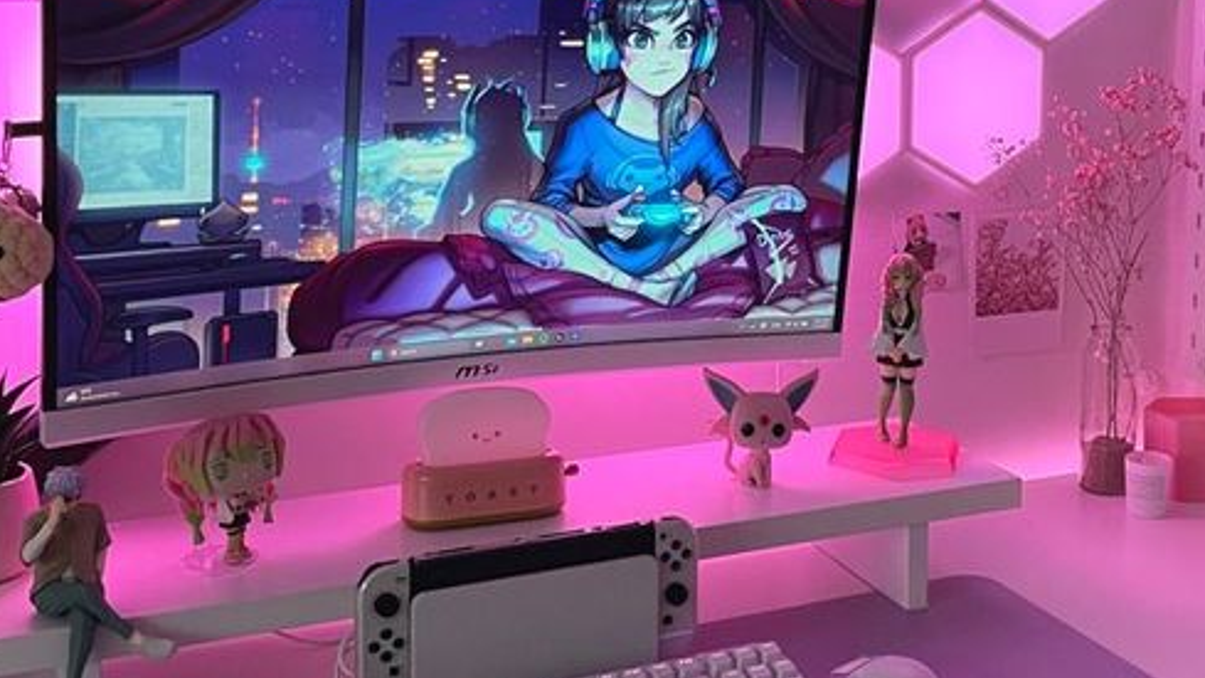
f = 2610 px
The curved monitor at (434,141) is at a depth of 191 cm.
